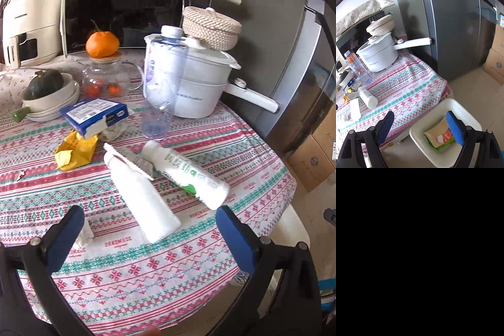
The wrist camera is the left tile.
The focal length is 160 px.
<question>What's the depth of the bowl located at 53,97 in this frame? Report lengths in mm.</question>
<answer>257 mm</answer>
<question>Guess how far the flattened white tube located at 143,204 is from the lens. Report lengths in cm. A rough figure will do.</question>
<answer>21 cm</answer>
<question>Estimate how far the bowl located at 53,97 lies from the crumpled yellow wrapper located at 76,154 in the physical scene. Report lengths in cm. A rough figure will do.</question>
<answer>17 cm</answer>
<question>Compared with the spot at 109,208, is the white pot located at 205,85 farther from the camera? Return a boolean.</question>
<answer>True</answer>
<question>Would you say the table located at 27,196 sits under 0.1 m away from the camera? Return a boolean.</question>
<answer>False</answer>
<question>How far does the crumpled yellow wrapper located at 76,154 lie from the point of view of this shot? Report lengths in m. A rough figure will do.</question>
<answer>0.23 m</answer>
